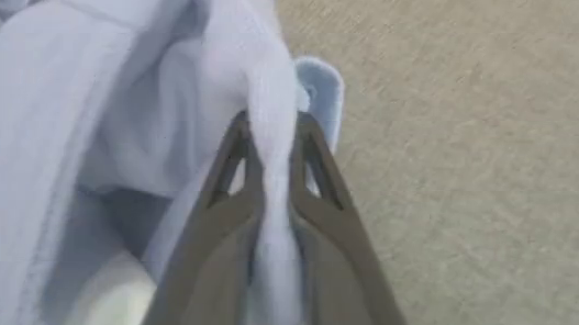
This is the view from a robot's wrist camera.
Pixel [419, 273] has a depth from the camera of 17.3 centimetres.
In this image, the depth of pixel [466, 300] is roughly 17.0 centimetres.
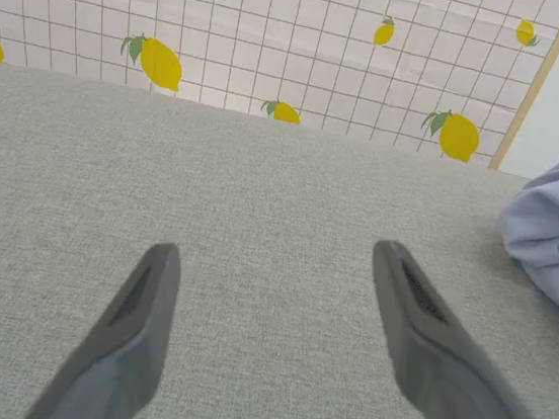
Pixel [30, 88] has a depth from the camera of 40.4 centimetres.
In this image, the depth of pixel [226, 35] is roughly 89.9 centimetres.
